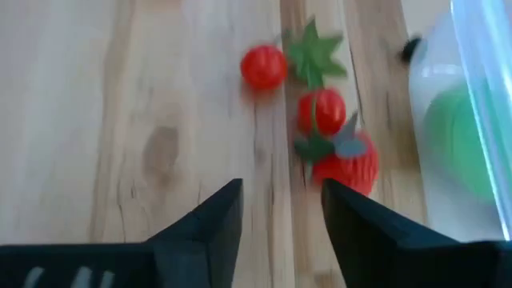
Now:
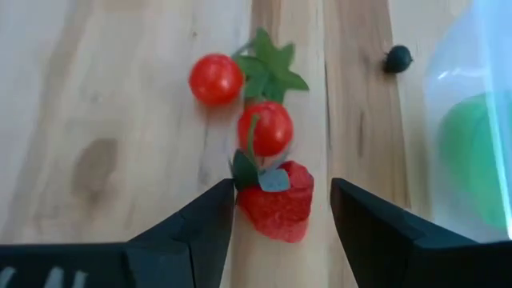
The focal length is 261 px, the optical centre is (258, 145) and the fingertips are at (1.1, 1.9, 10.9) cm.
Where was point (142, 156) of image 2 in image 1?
[202, 140]
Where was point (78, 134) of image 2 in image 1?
[142, 124]
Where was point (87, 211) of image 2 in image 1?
[159, 192]
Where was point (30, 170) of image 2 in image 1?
[104, 158]
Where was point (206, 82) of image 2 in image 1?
[258, 69]
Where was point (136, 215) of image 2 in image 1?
[202, 194]
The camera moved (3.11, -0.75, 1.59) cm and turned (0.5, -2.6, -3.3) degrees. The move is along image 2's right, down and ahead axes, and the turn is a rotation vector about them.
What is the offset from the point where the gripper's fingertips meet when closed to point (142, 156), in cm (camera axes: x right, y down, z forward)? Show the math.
Same point in image 1: (202, 140)
Lens distortion: small
Without the rotation = (202, 140) rotated by (-0.5, 2.6, 3.3) degrees = (215, 139)
Parallax in x = 215 − 142 = 73 px
Pixels from centre = 215 − 258 = -43 px
Depth = (focal length × move right − pixels from centre × move ahead) / parallax = (261 × 3.11 − (-43) × 1.59) / 73 = (811.71 − (-68.37)) / 73 = 880.08 / 73 = 12.1 cm
Right of the camera = (x − centre x) × depth / focal length = (142 − 258) × 12.1 / 261 = -5.4 cm
Down from the camera = (y − centre y) × depth / focal length = (156 − 145) × 12.1 / 261 = 0.5 cm
From the fingertips = (right, down, depth) − fingertips = (-5.4, 0.5, 12.1) − (1.1, 1.9, 10.9) = (-6.5, -1.4, 1.2) cm
Would the fingertips close on that exact spot? no
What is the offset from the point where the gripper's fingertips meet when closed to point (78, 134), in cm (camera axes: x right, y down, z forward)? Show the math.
Same point in image 1: (142, 124)
Lens distortion: small
Without the rotation = (142, 124) rotated by (-0.5, 2.6, 3.3) degrees = (157, 120)
Parallax in x = 157 − 78 = 79 px
Pixels from centre = 157 − 258 = -101 px
Depth = (focal length × move right − pixels from centre × move ahead) / parallax = (261 × 3.11 − (-101) × 1.59) / 79 = (811.71 − (-160.59)) / 79 = 972.3 / 79 = 12.3 cm
Right of the camera = (x − centre x) × depth / focal length = (78 − 258) × 12.3 / 261 = -8.5 cm
Down from the camera = (y − centre y) × depth / focal length = (134 − 145) × 12.3 / 261 = -0.5 cm
From the fingertips = (right, down, depth) − fingertips = (-8.5, -0.5, 12.3) − (1.1, 1.9, 10.9) = (-9.6, -2.4, 1.4) cm
Would the fingertips close on that exact spot? no
